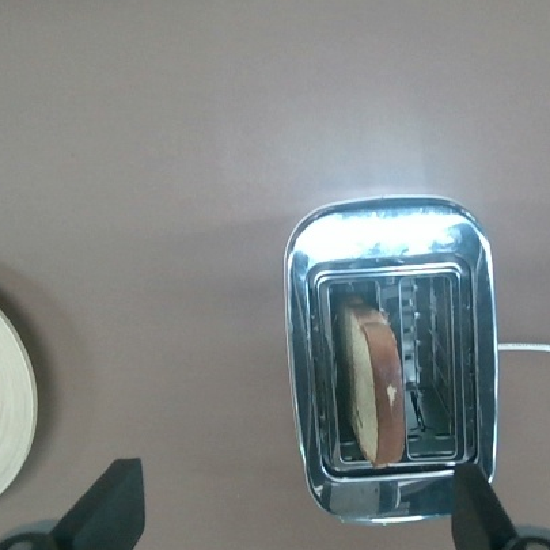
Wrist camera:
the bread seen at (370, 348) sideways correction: 3.3 cm right.
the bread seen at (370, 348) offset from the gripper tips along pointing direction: 18.0 cm.
